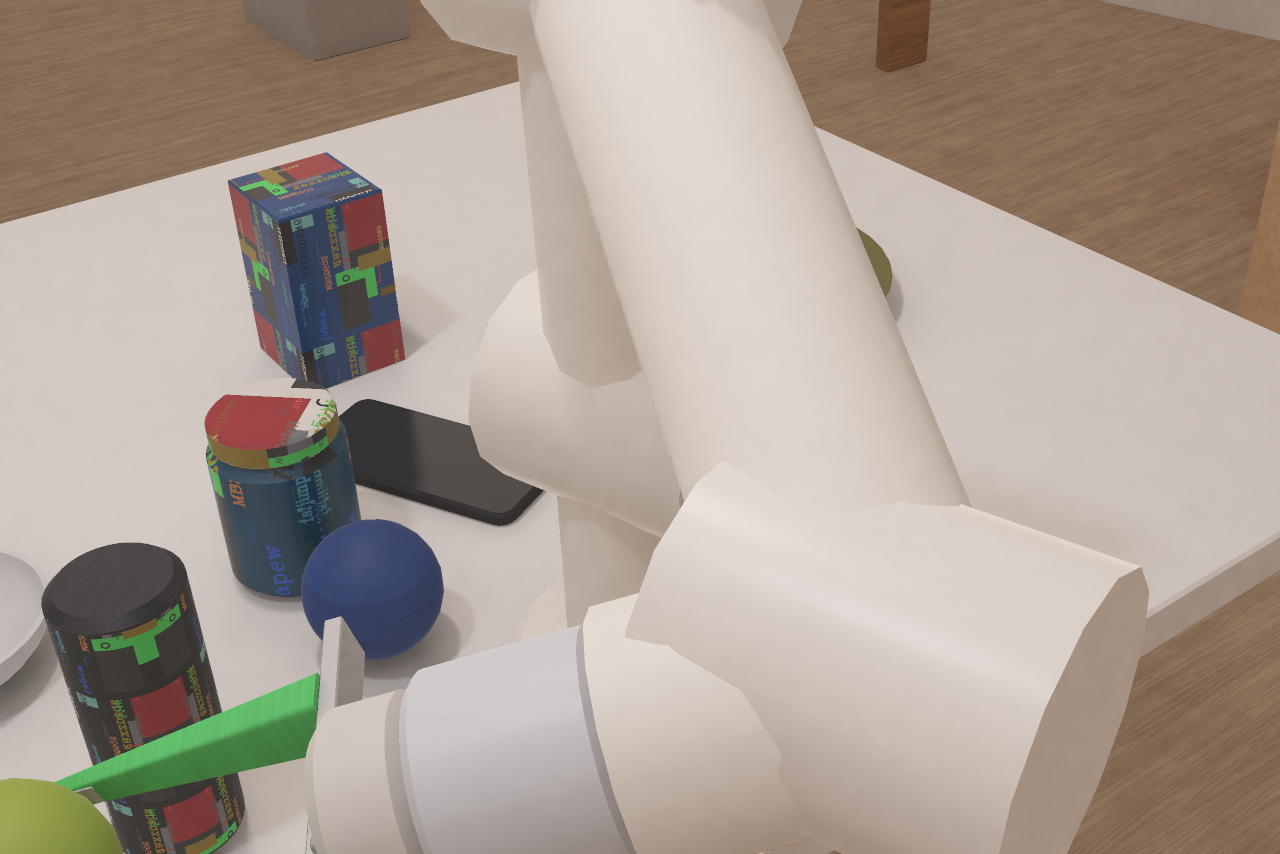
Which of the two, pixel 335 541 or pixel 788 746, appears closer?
pixel 788 746

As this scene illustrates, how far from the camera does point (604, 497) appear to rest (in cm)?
58.2

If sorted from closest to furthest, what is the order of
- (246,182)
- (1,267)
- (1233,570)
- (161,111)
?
1. (1233,570)
2. (246,182)
3. (1,267)
4. (161,111)

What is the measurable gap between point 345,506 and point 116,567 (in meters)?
0.188

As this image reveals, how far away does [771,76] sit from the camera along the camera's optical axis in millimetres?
440

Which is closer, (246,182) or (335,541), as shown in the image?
(335,541)

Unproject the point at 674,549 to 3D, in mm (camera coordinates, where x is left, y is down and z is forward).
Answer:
(-9, 30, 371)

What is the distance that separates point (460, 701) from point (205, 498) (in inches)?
19.77

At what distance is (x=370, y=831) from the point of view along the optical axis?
373 mm

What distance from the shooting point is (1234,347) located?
3.076 ft

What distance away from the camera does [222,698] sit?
704 mm

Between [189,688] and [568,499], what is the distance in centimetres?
16.4

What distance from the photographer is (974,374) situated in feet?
3.022

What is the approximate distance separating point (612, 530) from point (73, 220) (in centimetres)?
71.7

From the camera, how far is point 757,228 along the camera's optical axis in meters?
0.406

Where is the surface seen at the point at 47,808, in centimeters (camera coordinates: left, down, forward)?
(15.8, 10.2, 40.2)

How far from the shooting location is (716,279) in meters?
0.403
